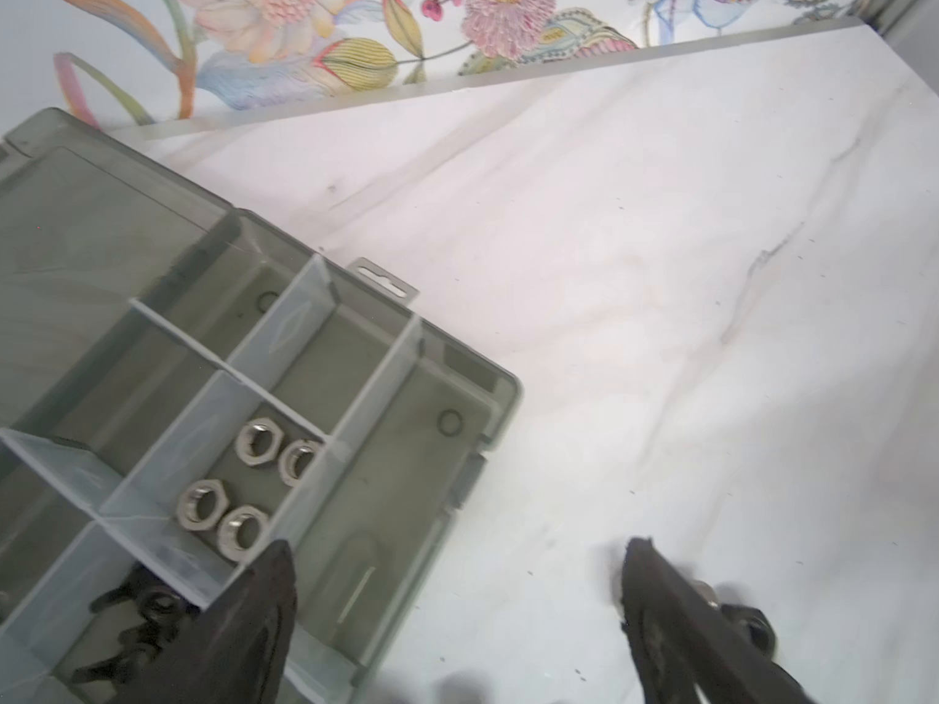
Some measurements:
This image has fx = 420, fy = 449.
fingertips—the smoky grey organizer box seen at (469, 365) distance?
About 14 centimetres straight-line.

